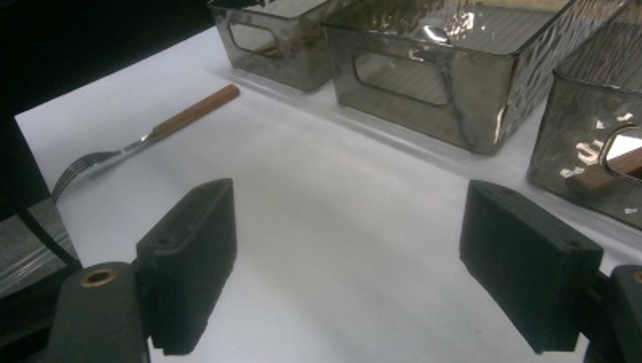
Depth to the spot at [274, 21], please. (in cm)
31.6 centimetres
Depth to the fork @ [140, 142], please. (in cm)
33.8 centimetres
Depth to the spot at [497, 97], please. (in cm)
21.5 centimetres
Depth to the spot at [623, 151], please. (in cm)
17.4 centimetres
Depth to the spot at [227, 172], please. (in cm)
28.9 centimetres
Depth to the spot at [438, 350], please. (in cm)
16.7 centimetres
